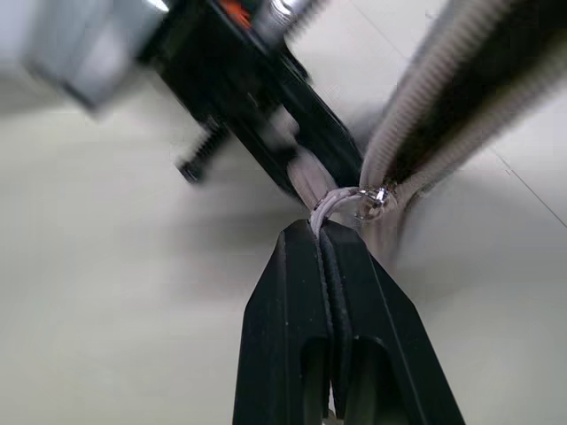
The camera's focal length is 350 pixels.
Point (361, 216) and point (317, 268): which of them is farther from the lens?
Point (361, 216).
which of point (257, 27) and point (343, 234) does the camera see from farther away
Point (257, 27).
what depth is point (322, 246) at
About 0.08 m.
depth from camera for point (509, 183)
About 0.23 m.
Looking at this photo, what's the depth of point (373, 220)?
About 0.10 m.
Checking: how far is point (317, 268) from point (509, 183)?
About 0.22 m.
